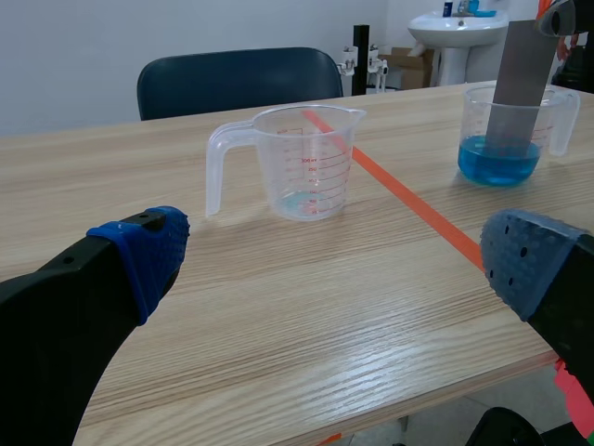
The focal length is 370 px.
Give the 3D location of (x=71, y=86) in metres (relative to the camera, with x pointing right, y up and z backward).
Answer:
(-0.951, 0.595, -1.505)

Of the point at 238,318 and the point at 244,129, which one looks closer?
the point at 238,318

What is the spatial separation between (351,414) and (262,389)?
4.8 centimetres

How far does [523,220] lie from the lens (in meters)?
0.089

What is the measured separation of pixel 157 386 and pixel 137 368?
19mm

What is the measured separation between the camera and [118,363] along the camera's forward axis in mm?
210

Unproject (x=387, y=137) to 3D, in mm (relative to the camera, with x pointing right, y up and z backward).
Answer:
(125, 132, -522)

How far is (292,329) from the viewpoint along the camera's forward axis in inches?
9.04

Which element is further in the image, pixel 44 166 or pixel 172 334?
pixel 44 166

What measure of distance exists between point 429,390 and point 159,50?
1.822 m

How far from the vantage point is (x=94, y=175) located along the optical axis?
43.8 cm

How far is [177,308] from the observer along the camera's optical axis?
0.248m

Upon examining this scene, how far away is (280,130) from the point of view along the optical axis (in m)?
0.350

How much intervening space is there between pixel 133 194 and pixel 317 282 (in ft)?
0.796

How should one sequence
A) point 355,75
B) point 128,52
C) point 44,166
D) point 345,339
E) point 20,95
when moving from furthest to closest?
1. point 355,75
2. point 128,52
3. point 20,95
4. point 44,166
5. point 345,339

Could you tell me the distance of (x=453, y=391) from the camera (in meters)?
0.196

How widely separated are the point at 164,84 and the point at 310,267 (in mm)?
612

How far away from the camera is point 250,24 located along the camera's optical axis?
1.794 meters

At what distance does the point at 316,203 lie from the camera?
0.317 metres

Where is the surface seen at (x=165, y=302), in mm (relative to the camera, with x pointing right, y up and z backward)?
(-93, -51, -253)

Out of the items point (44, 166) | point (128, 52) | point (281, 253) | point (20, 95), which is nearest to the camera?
point (281, 253)

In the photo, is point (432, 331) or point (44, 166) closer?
point (432, 331)

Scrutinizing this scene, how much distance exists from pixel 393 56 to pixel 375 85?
0.349m
